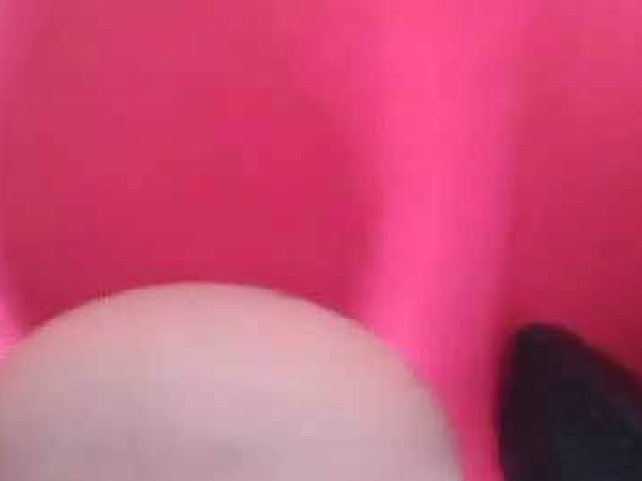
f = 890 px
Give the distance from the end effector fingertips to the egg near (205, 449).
Distance is 1.3 inches.
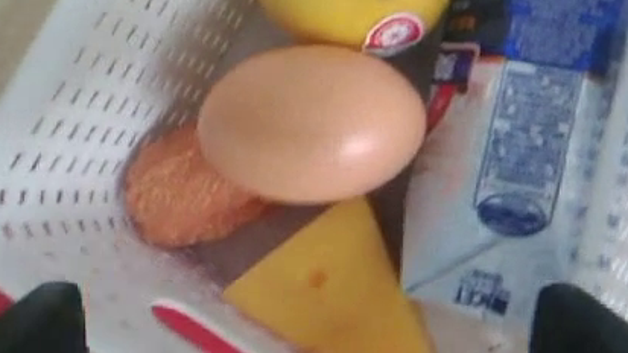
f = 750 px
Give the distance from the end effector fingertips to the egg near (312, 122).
Distance is 2.7 inches.
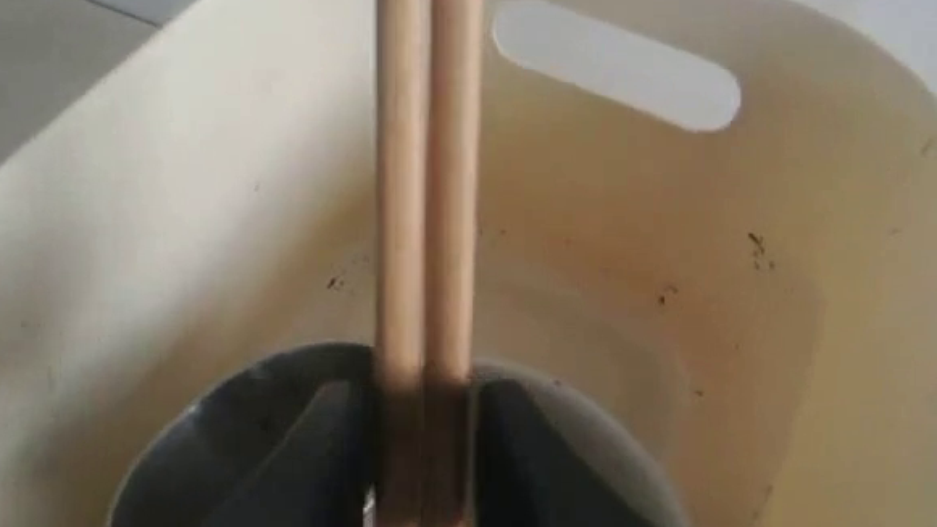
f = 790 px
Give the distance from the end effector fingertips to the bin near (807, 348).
Distance is 5.4 inches.
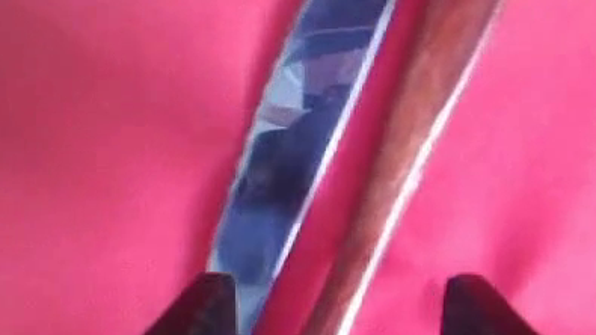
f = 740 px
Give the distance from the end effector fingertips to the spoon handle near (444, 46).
Distance is 2.1 inches.
